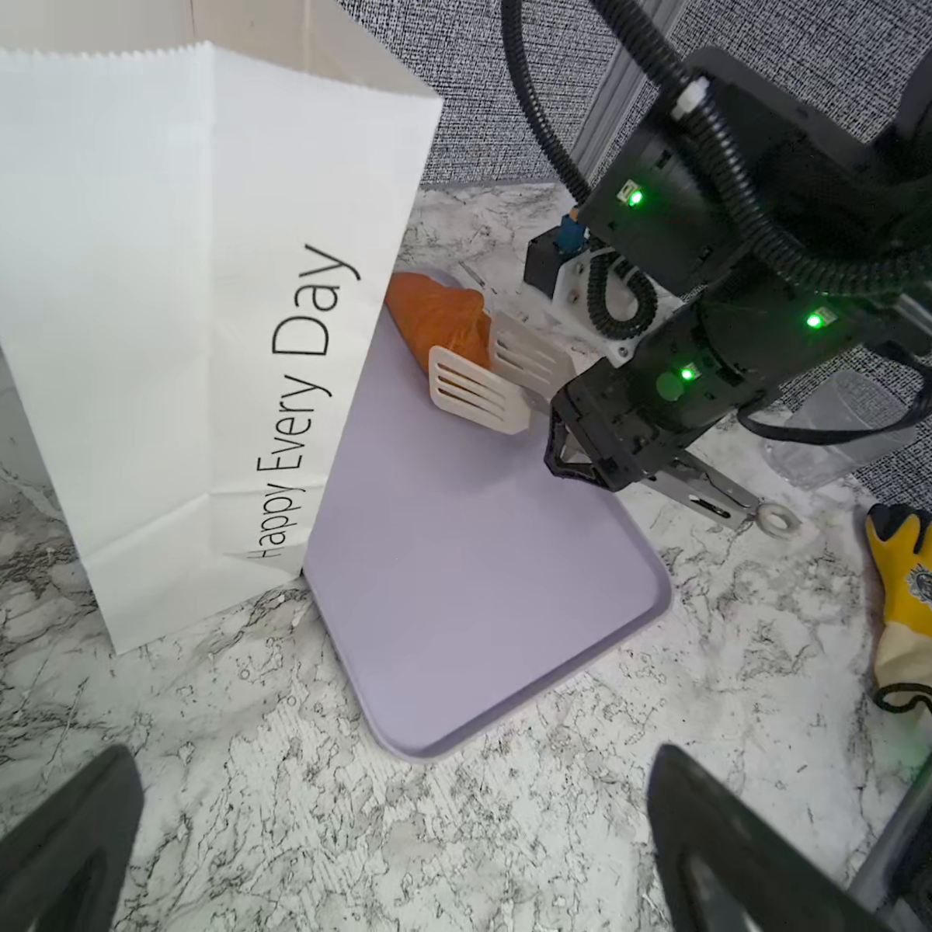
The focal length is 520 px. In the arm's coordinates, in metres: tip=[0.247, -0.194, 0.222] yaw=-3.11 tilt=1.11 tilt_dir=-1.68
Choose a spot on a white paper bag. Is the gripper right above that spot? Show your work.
White paper bag: at (177, 153)
Going straight down, the gripper lands at: (271, 846)
Offset right in the picture ≈ -0.057 m
Offset up in the picture ≈ 0.106 m
Picture right, in the arm's axes = (cos(yaw), sin(yaw)) = (cos(-3.11), sin(-3.11)) = (-1.000, -0.032)
Picture up, in the arm's axes = (-sin(yaw), cos(yaw)) = (0.032, -1.000)
Move = offset right × picture right + offset up × picture up = -0.057 × (-1.000, -0.032) + 0.106 × (0.032, -1.000) = (0.060, -0.104) m
New position = tip + move = (0.247, -0.194) + (0.060, -0.104) = (0.307, -0.298) m
Length of the move = √(0.060² + (-0.104)²) = 0.120 m
Lined up (within 0.02 m)? 0.120 ≥ 0.02, so no
